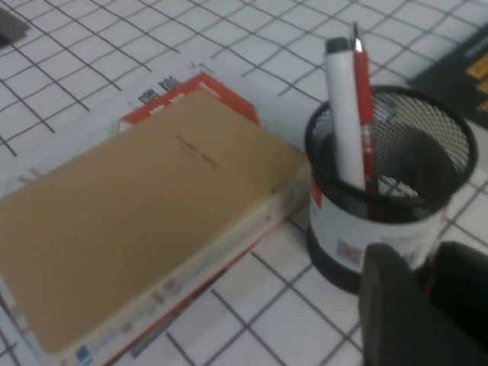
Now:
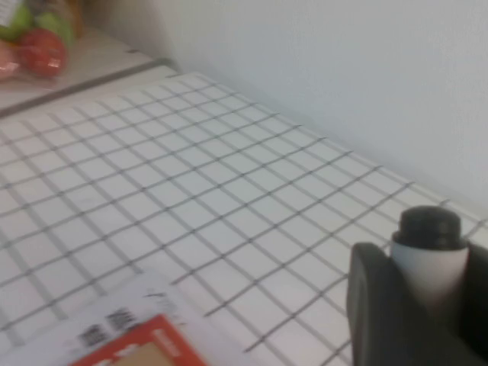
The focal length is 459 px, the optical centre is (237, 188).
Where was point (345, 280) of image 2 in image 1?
[365, 37]
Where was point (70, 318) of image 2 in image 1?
[128, 88]
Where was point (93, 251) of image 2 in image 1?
[136, 43]
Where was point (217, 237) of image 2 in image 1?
[245, 21]
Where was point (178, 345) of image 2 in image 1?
[220, 90]
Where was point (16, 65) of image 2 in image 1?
out of view
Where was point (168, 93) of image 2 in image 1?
out of view
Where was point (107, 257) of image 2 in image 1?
[149, 46]
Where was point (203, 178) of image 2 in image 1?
out of view
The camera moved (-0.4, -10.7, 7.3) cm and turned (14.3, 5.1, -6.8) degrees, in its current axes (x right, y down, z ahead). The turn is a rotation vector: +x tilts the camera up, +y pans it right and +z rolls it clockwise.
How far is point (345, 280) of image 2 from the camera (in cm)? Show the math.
Same point in image 1: (365, 37)
Lens distortion: small
Corrected for the turn = (365, 37) rotated by (-14.3, -5.1, 6.8) degrees = (326, 171)
Shift in y = 171 - 280 = -109 px
Pixels from centre = 171 - 188 = -17 px
Depth = (focal length · move down - pixels from centre · move ahead) / shift = (459 · (-10.7) - (-17) · 7.3) / (-109) = (-4911.3 - (-124.1)) / (-109) = -4787.2 / (-109) = 43.9 cm
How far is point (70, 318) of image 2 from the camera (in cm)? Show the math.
Same point in image 1: (128, 88)
Lens distortion: small
Corrected for the turn = (128, 88) rotated by (-14.3, -5.1, 6.8) degrees = (93, 188)
Shift in y = 188 - 318 = -130 px
Pixels from centre = 188 - 188 = 0 px
Depth = (focal length · move down - pixels from centre · move ahead) / shift = (459 · (-10.7) - 0 · 7.3) / (-130) = (-4911.3 - 0) / (-130) = -4911.3 / (-130) = 37.8 cm
